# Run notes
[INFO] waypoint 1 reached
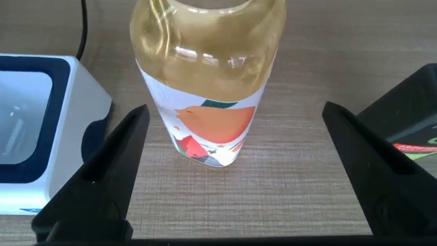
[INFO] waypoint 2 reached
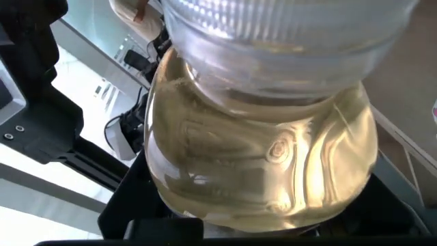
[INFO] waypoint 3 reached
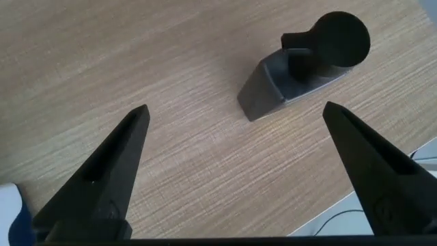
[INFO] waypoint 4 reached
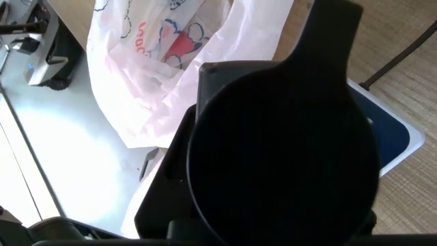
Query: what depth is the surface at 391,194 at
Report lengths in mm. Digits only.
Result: 177
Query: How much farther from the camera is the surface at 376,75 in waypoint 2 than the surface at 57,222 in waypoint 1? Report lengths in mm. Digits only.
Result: 550
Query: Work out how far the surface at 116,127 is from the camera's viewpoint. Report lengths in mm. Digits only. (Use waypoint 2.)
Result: 710
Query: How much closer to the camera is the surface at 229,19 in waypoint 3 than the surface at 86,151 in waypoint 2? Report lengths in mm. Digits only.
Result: 60
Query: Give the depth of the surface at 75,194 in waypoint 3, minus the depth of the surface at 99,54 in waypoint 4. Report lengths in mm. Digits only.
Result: -169
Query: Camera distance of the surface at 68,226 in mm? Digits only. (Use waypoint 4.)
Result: 527
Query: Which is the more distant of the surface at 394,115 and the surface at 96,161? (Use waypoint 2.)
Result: surface at 394,115
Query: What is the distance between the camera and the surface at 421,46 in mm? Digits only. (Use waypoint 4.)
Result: 174
